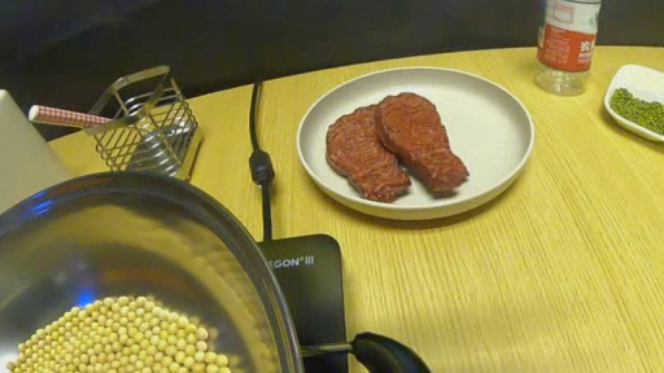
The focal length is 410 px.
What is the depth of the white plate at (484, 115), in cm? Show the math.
Physical size ≈ 20.7 cm
Edges: (297, 143), (532, 143)
Size in the image = 532 - 297 = 235 px
Distance from the camera = focal length × physical size / size in the image = 410 × 20.7 / 235 = 36.1 cm
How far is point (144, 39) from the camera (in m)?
0.423
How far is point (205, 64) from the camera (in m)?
0.475
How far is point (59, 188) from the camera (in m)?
0.202
